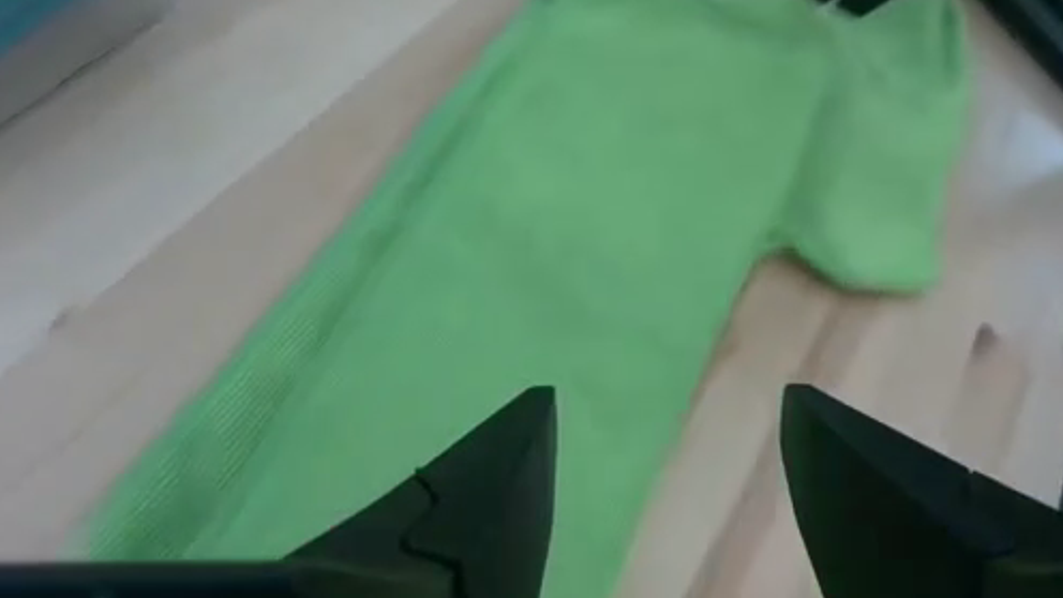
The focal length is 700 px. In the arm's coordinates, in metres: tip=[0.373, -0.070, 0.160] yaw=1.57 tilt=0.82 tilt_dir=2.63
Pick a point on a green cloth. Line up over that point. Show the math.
Green cloth: pixel (686, 129)
Going straight down, the gripper lands at: (426, 492)
Error right in the picture ≈ 0.105 m
Error up in the picture ≈ 0.168 m
Picture right, in the arm's axes = (cos(yaw), sin(yaw)) = (cos(1.57), sin(1.57)) = (0.001, 1.000)
Picture up, in the arm's axes = (-sin(yaw), cos(yaw)) = (-1.000, 0.001)
Move = error right × picture right + error up × picture up = 0.105 × (0.001, 1.000) + 0.168 × (-1.000, 0.001) = (-0.168, 0.105) m
Target = tip + move = (0.373, -0.070) + (-0.168, 0.105) = (0.205, 0.035) m
Length of the move = √((-0.168)² + 0.105²) = 0.198 m
Lined up to begin with (within 0.02 m)? 0.198 ≥ 0.02, so no
